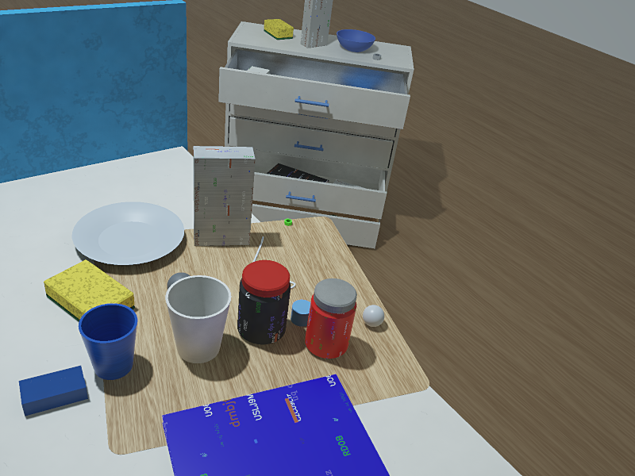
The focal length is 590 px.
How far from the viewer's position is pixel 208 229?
95.8 centimetres

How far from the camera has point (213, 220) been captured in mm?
949

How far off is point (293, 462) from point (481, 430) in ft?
3.658

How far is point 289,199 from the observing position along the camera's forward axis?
214.5cm

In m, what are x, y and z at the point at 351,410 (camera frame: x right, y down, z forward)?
(0.041, 0.211, 0.726)

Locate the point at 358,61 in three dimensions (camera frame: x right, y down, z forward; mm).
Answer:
(138, -594, 1994)

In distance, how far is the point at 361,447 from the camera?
68.5cm

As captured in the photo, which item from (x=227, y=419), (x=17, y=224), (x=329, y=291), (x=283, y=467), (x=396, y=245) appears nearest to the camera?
(x=283, y=467)

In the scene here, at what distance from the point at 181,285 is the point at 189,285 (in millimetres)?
12

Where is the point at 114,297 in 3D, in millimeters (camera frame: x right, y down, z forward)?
(-278, 81, 814)

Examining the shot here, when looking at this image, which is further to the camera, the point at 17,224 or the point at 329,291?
the point at 17,224

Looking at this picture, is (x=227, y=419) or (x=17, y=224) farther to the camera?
(x=17, y=224)

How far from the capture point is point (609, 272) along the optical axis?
90.95 inches

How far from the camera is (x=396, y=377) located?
79.8cm

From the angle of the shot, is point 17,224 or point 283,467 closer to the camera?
point 283,467

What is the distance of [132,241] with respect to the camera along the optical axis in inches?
37.70

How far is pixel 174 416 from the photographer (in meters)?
0.690

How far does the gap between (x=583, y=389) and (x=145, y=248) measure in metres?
1.445

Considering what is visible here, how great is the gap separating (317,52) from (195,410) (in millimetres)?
1562

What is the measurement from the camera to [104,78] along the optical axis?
3.487ft

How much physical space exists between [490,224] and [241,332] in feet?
6.158

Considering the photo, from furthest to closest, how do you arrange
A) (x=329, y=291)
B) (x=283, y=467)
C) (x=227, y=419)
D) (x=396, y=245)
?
(x=396, y=245) → (x=329, y=291) → (x=227, y=419) → (x=283, y=467)

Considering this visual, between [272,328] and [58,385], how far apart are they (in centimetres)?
26.9
